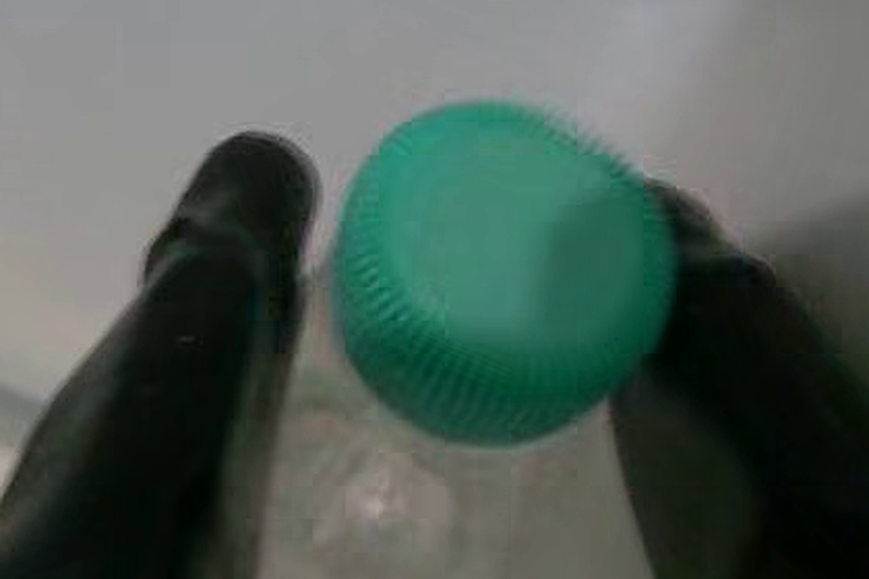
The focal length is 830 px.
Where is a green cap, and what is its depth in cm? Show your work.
Position in the image: (503, 269)
Edge pixels: (358, 174), (625, 373)
Apparent size = √((625 − 358)² + (373 − 174)²) = 333 px
True size ≈ 3.1 cm
Depth = focal length × true size / apparent size = 830 × 3.1 / 333 = 7.7 cm
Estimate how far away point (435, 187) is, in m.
0.077
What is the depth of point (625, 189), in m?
0.077
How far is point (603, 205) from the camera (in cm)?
7.6
